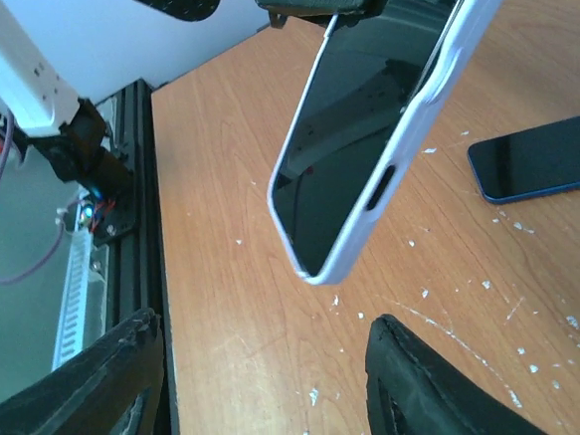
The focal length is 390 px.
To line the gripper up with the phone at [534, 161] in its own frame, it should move 9.2 inches to the right and 2.3 inches down.
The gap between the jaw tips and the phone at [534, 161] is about 13.5 inches.
